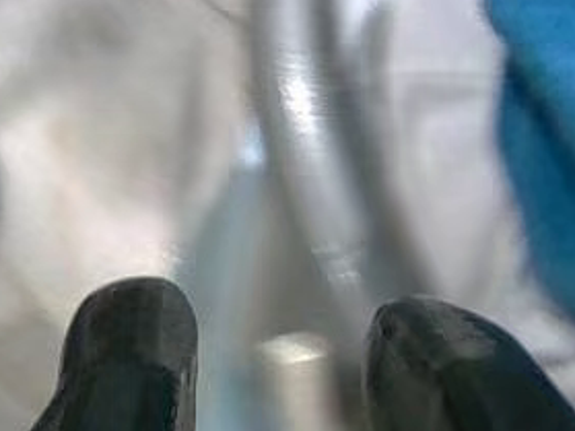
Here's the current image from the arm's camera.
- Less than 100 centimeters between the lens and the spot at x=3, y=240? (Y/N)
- Y.
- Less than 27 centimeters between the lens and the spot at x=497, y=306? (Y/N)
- Y.
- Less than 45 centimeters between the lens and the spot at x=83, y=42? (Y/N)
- N.
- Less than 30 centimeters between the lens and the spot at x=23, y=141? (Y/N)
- N.
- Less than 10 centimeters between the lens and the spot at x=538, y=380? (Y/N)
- Y.
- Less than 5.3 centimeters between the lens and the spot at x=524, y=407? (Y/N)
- N.
